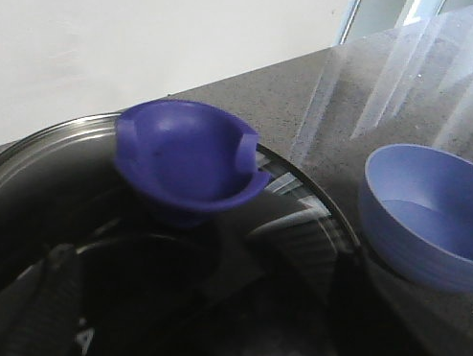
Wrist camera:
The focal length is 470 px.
### how far to the light blue bowl at (438, 216) from the fingertips
1) 39.5 centimetres 2) 22.7 centimetres 3) 13.1 centimetres
1) 39.5 centimetres

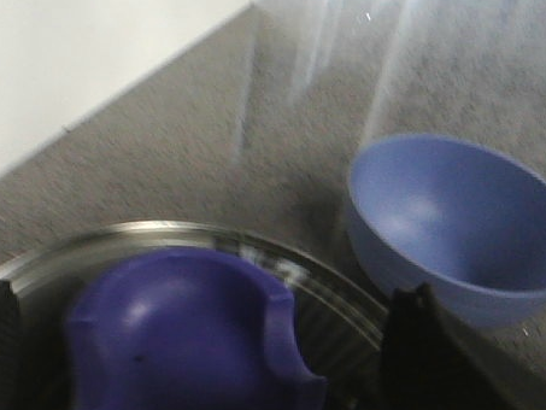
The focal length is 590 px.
### how far to the light blue bowl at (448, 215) from the fingertips
1) 118.4 centimetres 2) 65.5 centimetres 3) 214.1 centimetres 4) 36.3 centimetres
4) 36.3 centimetres

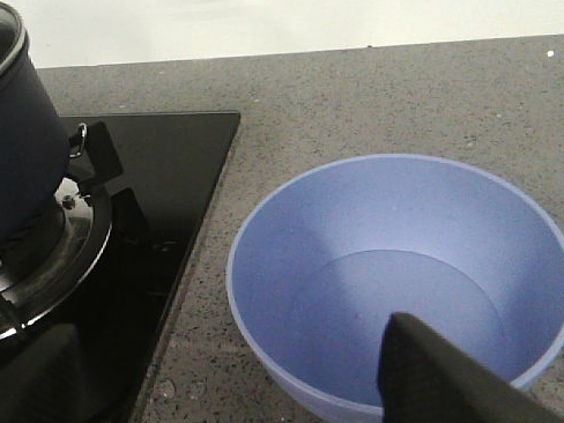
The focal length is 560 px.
### how far to the light blue bowl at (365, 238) from the fingertips
1) 38.7 centimetres 2) 22.5 centimetres
2) 22.5 centimetres

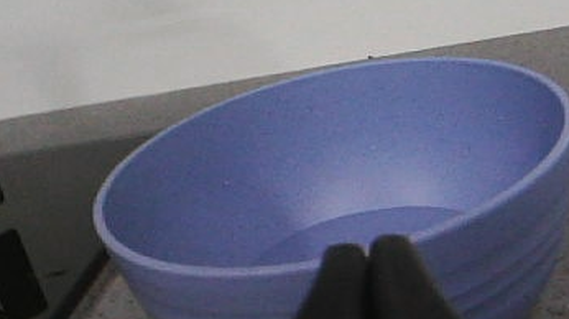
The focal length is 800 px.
### how far to the light blue bowl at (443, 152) from the fingertips
1) 19.5 centimetres 2) 11.8 centimetres 3) 7.2 centimetres
1) 19.5 centimetres

